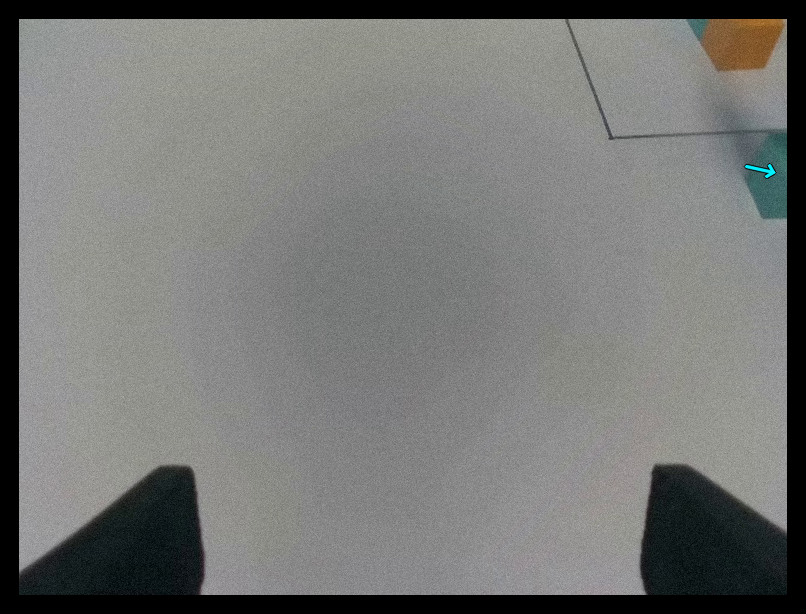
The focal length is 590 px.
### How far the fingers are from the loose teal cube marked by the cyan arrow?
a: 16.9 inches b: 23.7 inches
a

